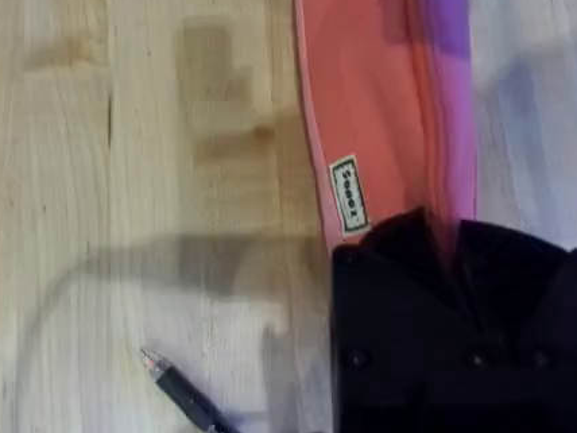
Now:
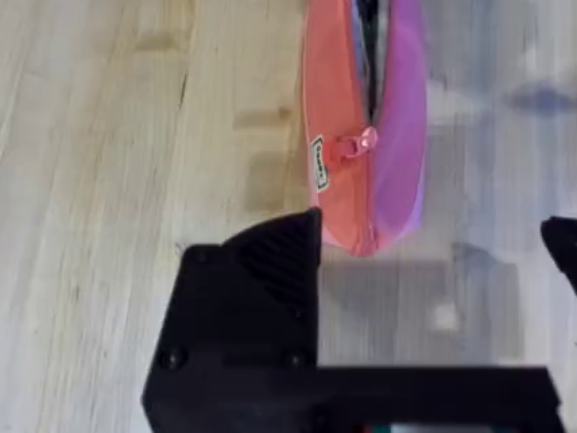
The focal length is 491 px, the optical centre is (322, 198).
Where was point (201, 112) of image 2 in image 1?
[142, 147]
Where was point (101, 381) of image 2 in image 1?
out of view
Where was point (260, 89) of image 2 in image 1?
[223, 103]
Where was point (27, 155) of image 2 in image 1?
out of view
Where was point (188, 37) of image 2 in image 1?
[102, 39]
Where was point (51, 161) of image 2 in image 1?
out of view
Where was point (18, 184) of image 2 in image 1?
out of view
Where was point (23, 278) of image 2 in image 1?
out of view
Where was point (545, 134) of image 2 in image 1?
out of view
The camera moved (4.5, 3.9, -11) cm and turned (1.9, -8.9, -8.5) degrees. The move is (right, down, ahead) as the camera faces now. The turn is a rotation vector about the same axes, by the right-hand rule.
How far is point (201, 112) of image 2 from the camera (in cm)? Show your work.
In image 1: (142, 147)
Lens distortion: small
With the camera's turn undone = (142, 147) rotated by (-1.9, 8.9, 8.5) degrees = (232, 146)
Parallax in y = 146 − 112 = 34 px
Pixels from centre = 146 − 198 = -52 px
Depth = (focal length × move down − pixels from centre × move ahead) / parallax = (491 × 3.9 − (-52) × (-11)) / 34 = (1914.9 − 572) / 34 = 1342.9 / 34 = 39.5 cm
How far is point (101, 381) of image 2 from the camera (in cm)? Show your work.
In image 1: out of view, so can't triangulate
Depth by eye ≈ 35.0 cm
